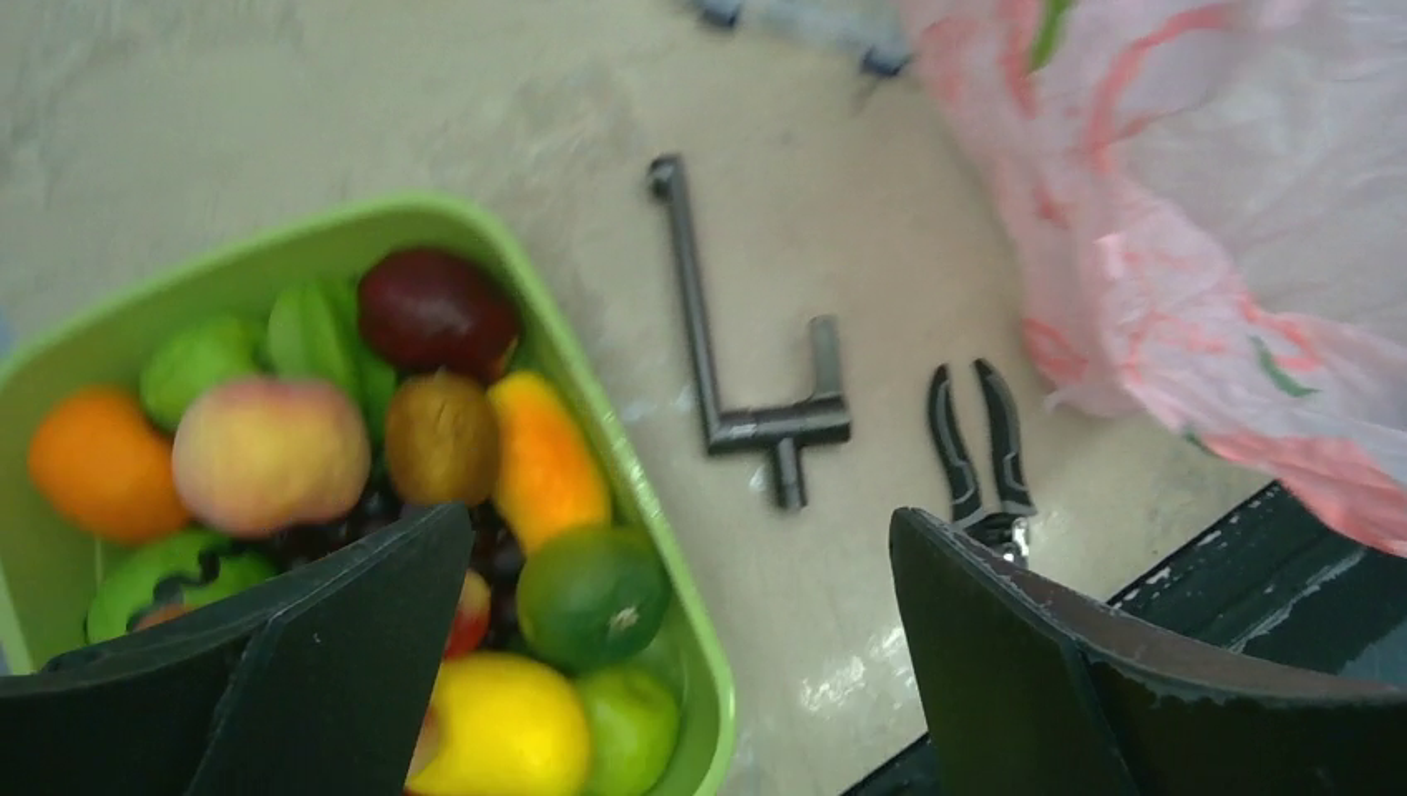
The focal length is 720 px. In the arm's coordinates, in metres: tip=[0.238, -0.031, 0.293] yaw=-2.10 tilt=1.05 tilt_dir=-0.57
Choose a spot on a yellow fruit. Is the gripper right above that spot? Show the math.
Yellow fruit: at (510, 737)
Going straight down, the gripper lands at: (659, 539)
Offset right in the picture ≈ -0.061 m
Offset up in the picture ≈ -0.083 m
Picture right, in the arm's axes = (cos(yaw), sin(yaw)) = (cos(-2.10), sin(-2.10)) = (-0.505, -0.863)
Picture up, in the arm's axes = (-sin(yaw), cos(yaw)) = (0.863, -0.505)
Move = offset right * picture right + offset up * picture up = -0.061 * (-0.505, -0.863) + (-0.083) * (0.863, -0.505) = (-0.041, 0.095) m
Goal = tip + move = (0.238, -0.031) + (-0.041, 0.095) = (0.197, 0.064) m
Length of the move = sqrt((-0.041)^2 + 0.095^2) = 0.103 m
Lined up (within 0.02 m)? 0.103 >= 0.02, so no
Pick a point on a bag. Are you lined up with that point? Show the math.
Bag: at (1180, 128)
Going straight down, the gripper lands at: (659, 539)
Offset right in the picture ≈ 0.289 m
Offset up in the picture ≈ 0.231 m
Picture right, in the arm's axes = (cos(yaw), sin(yaw)) = (cos(-2.10), sin(-2.10)) = (-0.505, -0.863)
Picture up, in the arm's axes = (-sin(yaw), cos(yaw)) = (0.863, -0.505)
Move = offset right * picture right + offset up * picture up = 0.289 * (-0.505, -0.863) + 0.231 * (0.863, -0.505) = (0.053, -0.366) m
Goal = tip + move = (0.238, -0.031) + (0.053, -0.366) = (0.291, -0.397) m
Length of the move = sqrt(0.053^2 + (-0.366)^2) = 0.370 m
Lined up (within 0.02 m)? 0.370 >= 0.02, so no
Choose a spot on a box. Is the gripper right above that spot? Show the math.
Box: at (55, 563)
Going straight down, the gripper lands at: (659, 539)
Offset right in the picture ≈ -0.286 m
Offset up in the picture ≈ -0.014 m
Picture right, in the arm's axes = (cos(yaw), sin(yaw)) = (cos(-2.10), sin(-2.10)) = (-0.505, -0.863)
Picture up, in the arm's axes = (-sin(yaw), cos(yaw)) = (0.863, -0.505)
Move = offset right * picture right + offset up * picture up = -0.286 * (-0.505, -0.863) + (-0.014) * (0.863, -0.505) = (0.132, 0.254) m
Goal = tip + move = (0.238, -0.031) + (0.132, 0.254) = (0.370, 0.223) m
Length of the move = sqrt(0.132^2 + 0.254^2) = 0.286 m
Lined up (within 0.02 m)? 0.286 >= 0.02, so no
